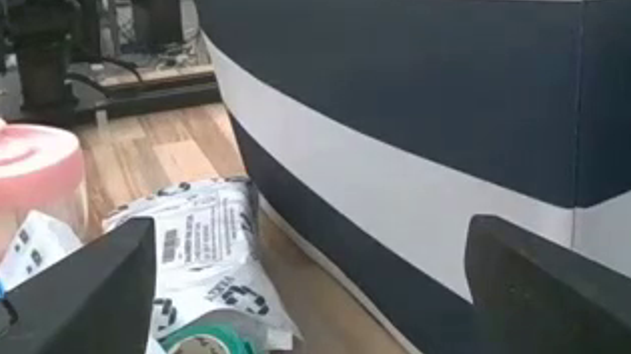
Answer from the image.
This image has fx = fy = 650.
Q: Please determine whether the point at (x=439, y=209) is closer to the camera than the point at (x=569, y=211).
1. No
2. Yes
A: 1
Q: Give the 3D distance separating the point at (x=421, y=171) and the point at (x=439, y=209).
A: 1.6 centimetres
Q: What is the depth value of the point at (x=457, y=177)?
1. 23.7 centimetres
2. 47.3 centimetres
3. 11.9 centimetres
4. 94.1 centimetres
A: 1
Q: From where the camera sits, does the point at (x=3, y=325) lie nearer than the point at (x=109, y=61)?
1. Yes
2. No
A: 1
